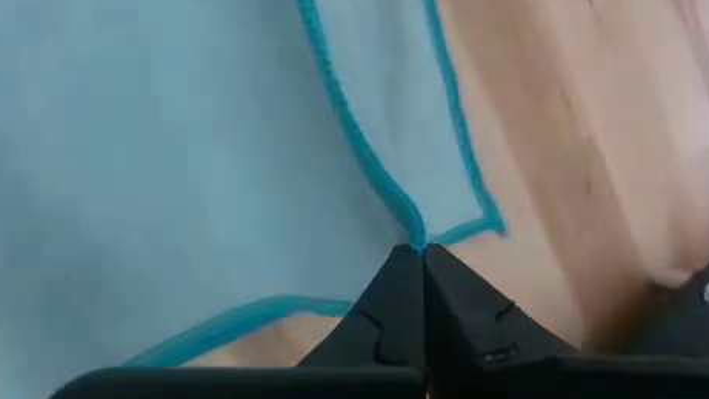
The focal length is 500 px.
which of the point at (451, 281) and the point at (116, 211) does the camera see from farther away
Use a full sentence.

In this photo, of the point at (451, 281) and the point at (116, 211), the more distant one is the point at (116, 211).

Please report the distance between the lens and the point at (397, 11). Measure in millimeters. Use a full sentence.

From the viewpoint of this photo, the point at (397, 11) is 175 mm away.

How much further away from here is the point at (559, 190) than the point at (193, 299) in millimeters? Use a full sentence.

Along the viewing axis, the point at (559, 190) lies beyond the point at (193, 299) by 50 mm.

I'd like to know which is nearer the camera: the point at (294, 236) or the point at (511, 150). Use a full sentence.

Comparing the point at (294, 236) with the point at (511, 150), the nearer to the camera is the point at (294, 236).

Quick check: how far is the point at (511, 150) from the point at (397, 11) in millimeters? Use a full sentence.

A straight line from the point at (511, 150) to the point at (397, 11) would be 72 mm long.

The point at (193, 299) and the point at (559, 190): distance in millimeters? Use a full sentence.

From the point at (193, 299) to the point at (559, 190) it is 153 mm.

